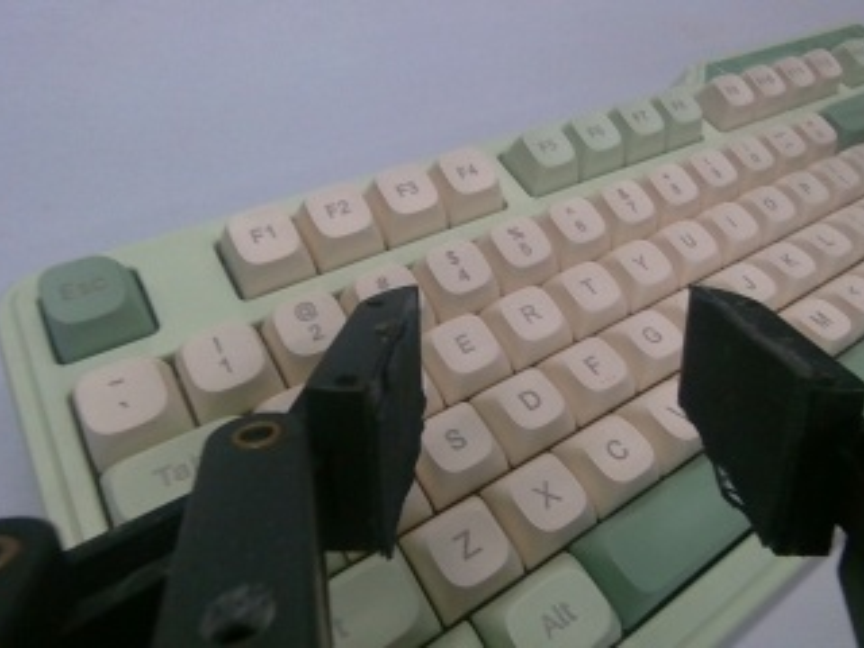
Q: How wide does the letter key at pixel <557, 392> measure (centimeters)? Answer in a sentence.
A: From the image, the width of the letter key at pixel <557, 392> is estimated at 1.7 centimeters.
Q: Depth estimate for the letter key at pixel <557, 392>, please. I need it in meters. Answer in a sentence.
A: The estimated depth of the letter key at pixel <557, 392> from the camera is 0.129 meters.
